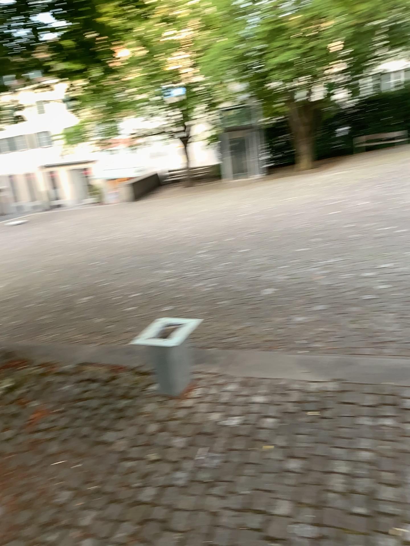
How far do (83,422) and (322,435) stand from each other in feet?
4.51

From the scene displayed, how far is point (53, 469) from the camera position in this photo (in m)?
2.36

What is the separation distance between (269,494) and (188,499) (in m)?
0.36

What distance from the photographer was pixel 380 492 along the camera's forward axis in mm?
1910

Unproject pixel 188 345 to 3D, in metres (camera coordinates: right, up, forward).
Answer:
(-0.11, -0.47, 2.88)

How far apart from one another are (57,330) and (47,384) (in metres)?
1.75

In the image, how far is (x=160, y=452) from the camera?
2.36m

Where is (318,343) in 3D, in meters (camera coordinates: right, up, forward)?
(0.89, -0.57, 3.60)

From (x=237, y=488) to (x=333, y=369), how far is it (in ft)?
3.85

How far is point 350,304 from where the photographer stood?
4301mm

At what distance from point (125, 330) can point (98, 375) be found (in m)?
1.65

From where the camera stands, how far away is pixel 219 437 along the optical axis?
242cm

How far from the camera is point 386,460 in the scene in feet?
6.83

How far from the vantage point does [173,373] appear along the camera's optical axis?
2.83m

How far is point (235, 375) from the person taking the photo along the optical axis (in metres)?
3.05

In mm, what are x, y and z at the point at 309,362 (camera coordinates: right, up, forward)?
(707, -622, 3098)

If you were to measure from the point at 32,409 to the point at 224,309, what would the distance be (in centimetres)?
238

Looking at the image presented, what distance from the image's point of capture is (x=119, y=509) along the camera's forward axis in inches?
79.7
